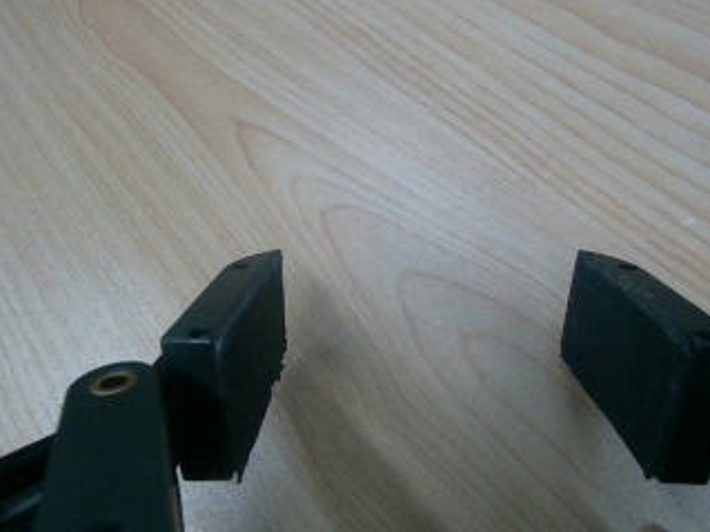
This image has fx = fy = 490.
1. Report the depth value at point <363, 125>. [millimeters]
Around 148 mm
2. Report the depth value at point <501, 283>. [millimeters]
Around 116 mm
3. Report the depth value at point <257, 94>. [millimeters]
Around 162 mm
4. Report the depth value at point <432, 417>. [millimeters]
Around 103 mm
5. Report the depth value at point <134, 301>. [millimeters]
Around 128 mm
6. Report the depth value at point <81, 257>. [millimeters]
Around 137 mm
